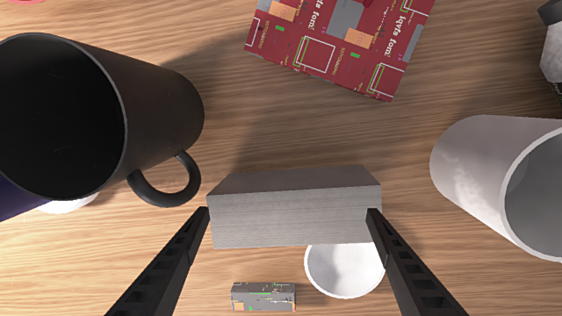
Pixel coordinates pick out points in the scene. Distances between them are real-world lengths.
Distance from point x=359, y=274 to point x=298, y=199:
12.9 cm
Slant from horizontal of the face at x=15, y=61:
89°
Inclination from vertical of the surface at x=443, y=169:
0°
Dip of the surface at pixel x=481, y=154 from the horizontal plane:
90°
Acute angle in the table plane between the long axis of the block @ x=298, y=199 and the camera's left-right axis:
5°
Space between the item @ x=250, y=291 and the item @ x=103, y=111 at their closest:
12.1 cm
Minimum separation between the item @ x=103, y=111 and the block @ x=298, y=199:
1.0 cm
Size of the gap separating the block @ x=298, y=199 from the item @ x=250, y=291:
7.5 cm
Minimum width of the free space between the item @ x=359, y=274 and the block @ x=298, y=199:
0.8 cm
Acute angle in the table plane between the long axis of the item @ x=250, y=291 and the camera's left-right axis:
3°
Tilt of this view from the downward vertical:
12°
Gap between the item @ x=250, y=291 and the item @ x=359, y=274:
2.1 cm
